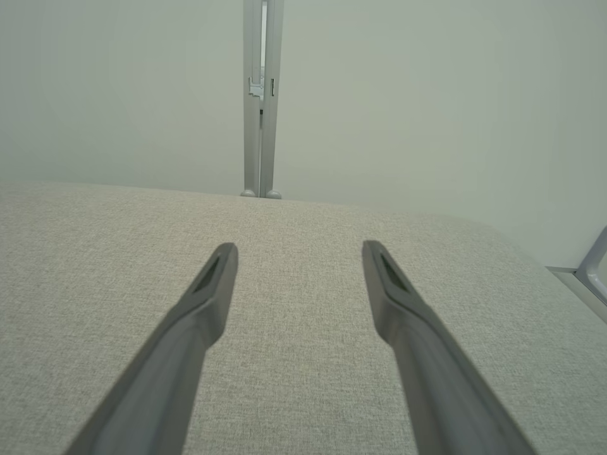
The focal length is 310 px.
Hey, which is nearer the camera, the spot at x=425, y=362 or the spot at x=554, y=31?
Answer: The spot at x=425, y=362
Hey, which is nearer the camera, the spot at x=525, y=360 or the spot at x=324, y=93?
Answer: The spot at x=525, y=360
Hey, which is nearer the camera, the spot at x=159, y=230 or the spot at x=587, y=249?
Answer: The spot at x=159, y=230
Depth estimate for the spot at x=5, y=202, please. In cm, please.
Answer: 37.4 centimeters
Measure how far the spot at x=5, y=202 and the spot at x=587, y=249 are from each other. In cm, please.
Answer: 130.0 centimeters
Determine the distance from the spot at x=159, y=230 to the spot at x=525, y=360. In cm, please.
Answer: 36.8 centimeters
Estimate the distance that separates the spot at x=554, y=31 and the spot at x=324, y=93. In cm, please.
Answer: 48.1 centimeters
